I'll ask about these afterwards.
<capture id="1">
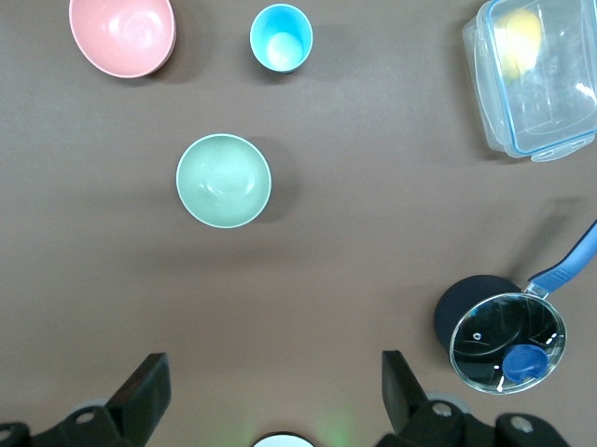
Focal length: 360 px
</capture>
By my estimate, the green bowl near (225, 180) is 55 cm from the camera.
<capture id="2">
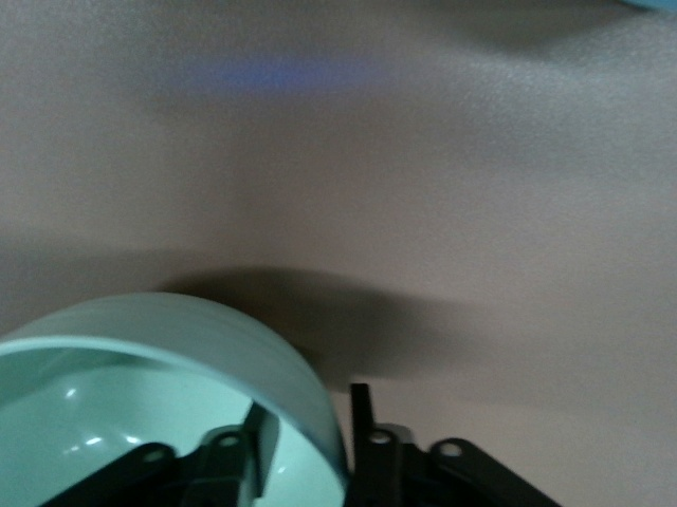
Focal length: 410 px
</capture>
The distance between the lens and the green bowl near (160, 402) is 16 cm.
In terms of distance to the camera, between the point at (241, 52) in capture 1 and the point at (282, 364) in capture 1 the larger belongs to the point at (282, 364) in capture 1.
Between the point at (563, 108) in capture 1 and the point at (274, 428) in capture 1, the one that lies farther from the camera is the point at (274, 428) in capture 1.
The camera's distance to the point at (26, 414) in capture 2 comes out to 14 cm.
